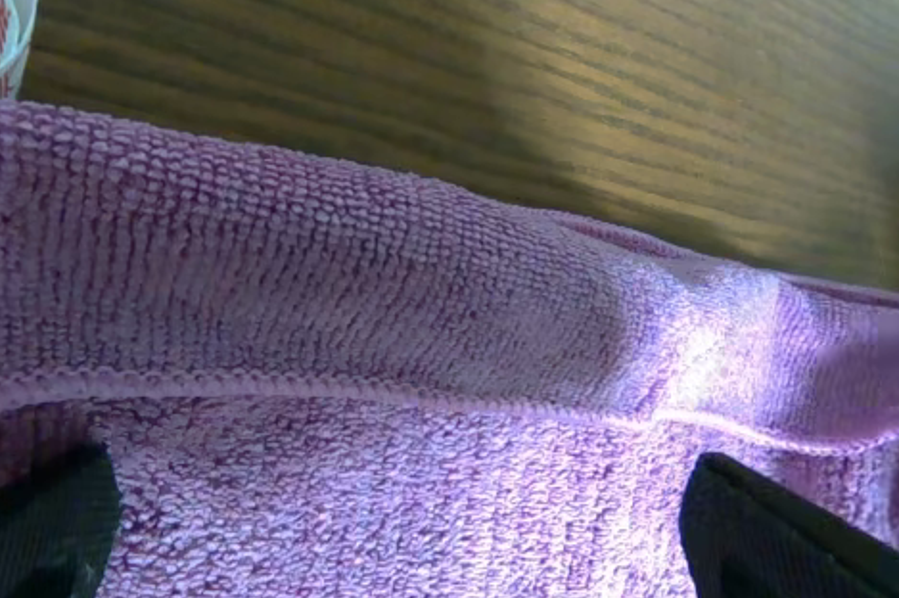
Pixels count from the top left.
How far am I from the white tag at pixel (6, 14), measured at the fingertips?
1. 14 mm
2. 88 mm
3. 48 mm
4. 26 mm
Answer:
2.
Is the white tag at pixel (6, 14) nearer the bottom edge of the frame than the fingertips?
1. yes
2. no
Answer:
2.
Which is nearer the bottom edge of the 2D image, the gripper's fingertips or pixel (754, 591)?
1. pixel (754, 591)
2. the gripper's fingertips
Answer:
1.
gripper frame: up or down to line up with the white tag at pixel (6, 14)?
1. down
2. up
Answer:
2.
